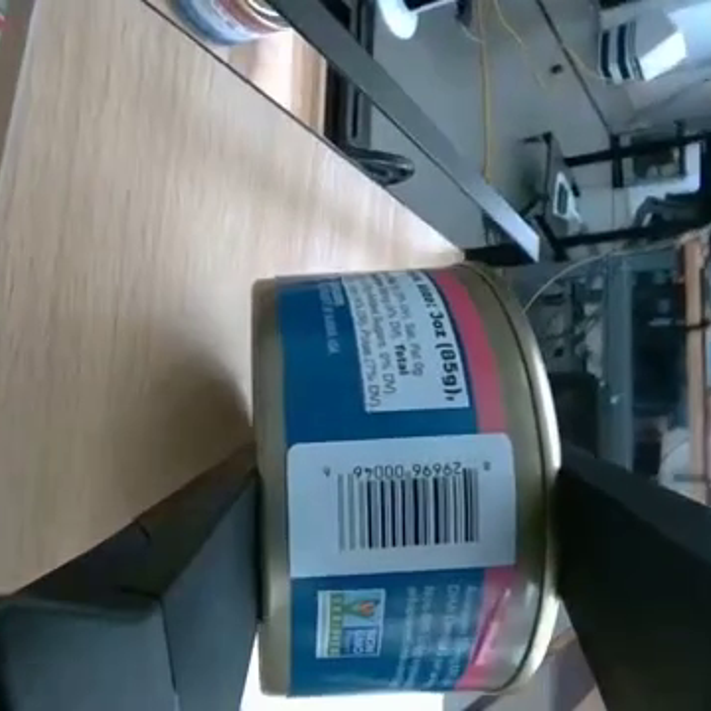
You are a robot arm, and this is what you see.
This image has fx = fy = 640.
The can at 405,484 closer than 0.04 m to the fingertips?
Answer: Yes
